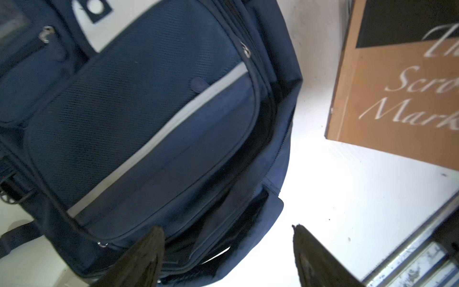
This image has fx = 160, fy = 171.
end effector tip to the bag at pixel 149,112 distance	0.12m
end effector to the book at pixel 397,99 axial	0.04m
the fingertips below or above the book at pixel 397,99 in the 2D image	Below
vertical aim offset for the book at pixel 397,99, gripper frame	0.07m up
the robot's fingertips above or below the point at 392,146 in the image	Below
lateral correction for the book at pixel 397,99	Right
